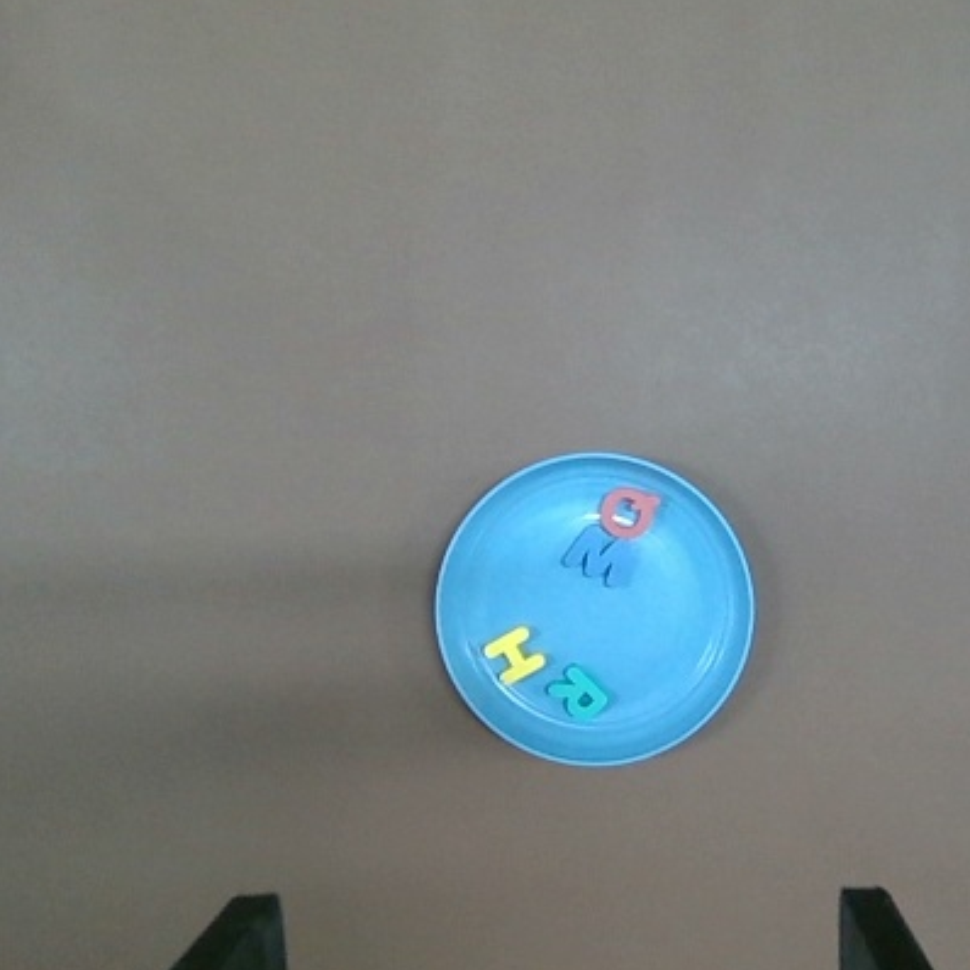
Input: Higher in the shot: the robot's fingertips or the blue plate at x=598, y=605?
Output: In the shot, the blue plate at x=598, y=605 appears higher than the robot's fingertips.
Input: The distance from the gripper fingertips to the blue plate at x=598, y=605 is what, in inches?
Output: Close to 17.5 in.
